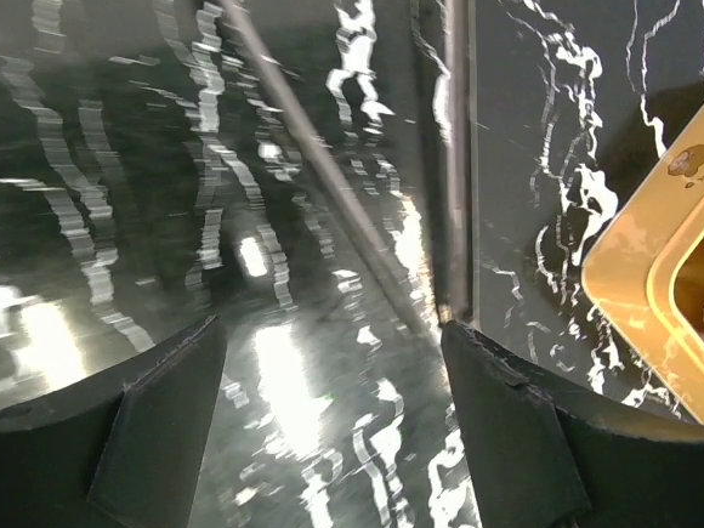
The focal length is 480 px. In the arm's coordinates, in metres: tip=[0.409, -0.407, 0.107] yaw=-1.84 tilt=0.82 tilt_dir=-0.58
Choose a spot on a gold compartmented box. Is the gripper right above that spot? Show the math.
Gold compartmented box: at (656, 270)
Where the gripper would land: (280, 295)
Offset right in the picture ≈ 0.180 m
Offset up in the picture ≈ 0.013 m
Picture right, in the arm's axes = (cos(yaw), sin(yaw)) = (cos(-1.84), sin(-1.84)) = (-0.266, -0.964)
Picture up, in the arm's axes = (-sin(yaw), cos(yaw)) = (0.964, -0.266)
Move = offset right * picture right + offset up * picture up = 0.180 * (-0.266, -0.964) + 0.013 * (0.964, -0.266) = (-0.035, -0.177) m
Target = tip + move = (0.409, -0.407) + (-0.035, -0.177) = (0.374, -0.584) m
Length of the move = sqrt((-0.035)^2 + (-0.177)^2) = 0.180 m
Lined up (within 0.02 m)? 0.180 >= 0.02, so no
